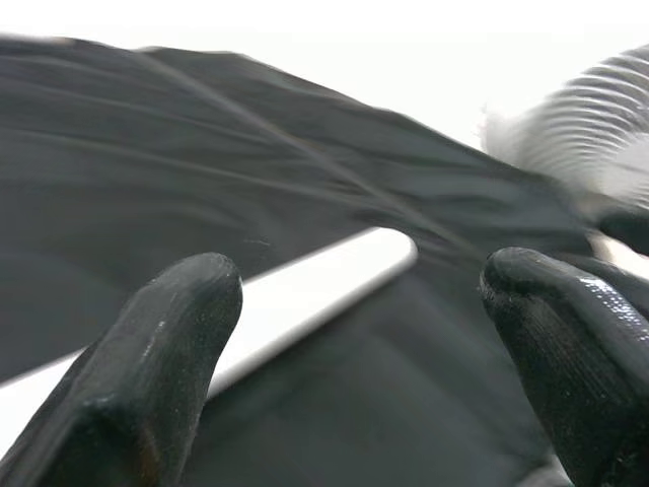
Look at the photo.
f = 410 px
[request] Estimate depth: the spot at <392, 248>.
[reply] 26.6 cm
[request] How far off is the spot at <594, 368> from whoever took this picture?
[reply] 6.2 cm
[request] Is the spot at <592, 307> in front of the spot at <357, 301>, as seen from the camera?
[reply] yes
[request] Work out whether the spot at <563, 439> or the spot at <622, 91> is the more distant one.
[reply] the spot at <622, 91>
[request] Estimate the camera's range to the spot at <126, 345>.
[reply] 6.0 cm
